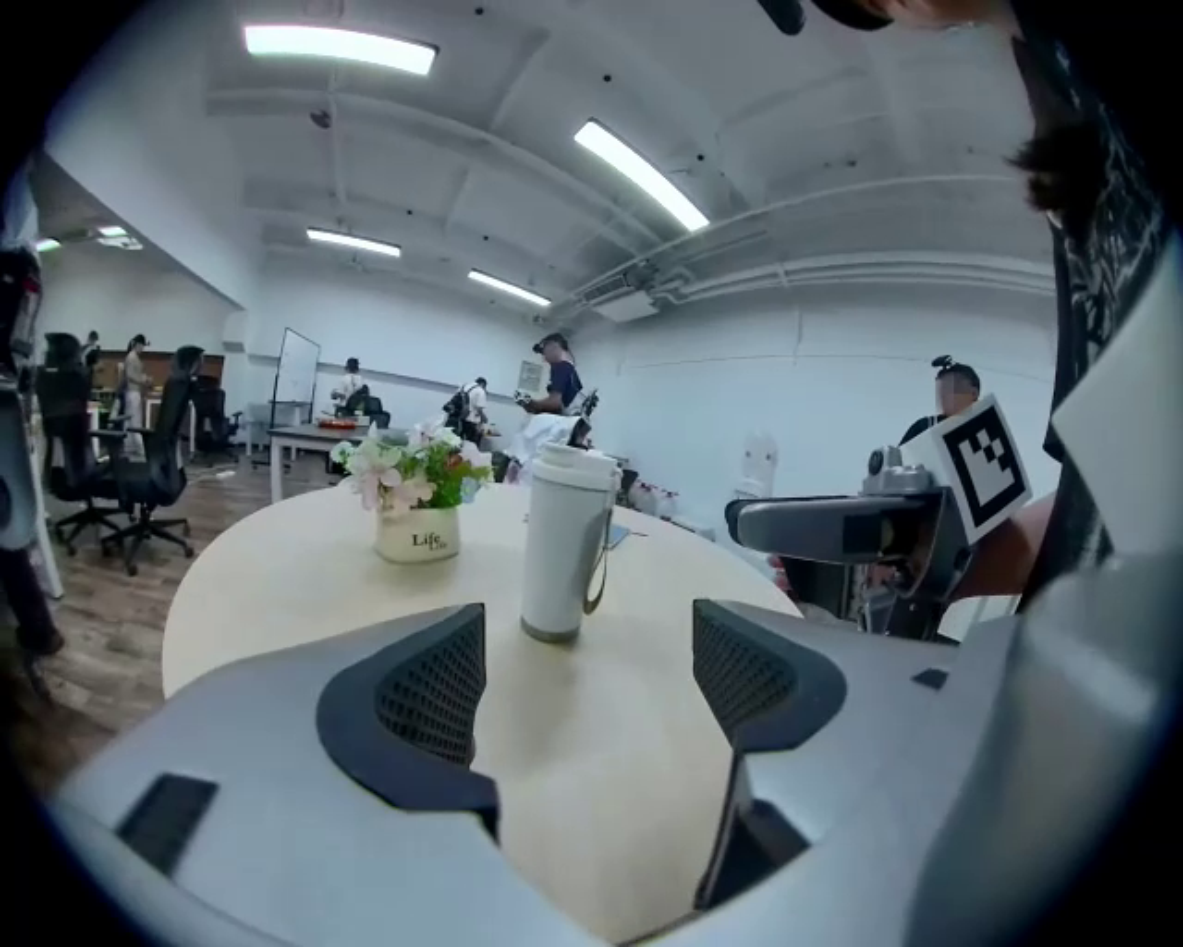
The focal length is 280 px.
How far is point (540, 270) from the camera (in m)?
3.886
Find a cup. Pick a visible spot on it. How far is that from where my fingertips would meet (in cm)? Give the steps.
Where the fingertips would meet: at (610, 599), depth ≈ 11.0 cm
Cup: at (564, 546), depth ≈ 24.6 cm
Ahead = object depth − fingertip depth = 24.6 − 11.0 = 13.6 cm
Right of the fingertips ≈ -3.2 cm
Down from the fingertips ≈ 1.5 cm
Straight-line distance = √(ahead² + right² + down²) = √(13.6² + (-3.2)² + 1.5²) = 14.1 cm
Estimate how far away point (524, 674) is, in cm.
21.6
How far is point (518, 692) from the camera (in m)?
0.193
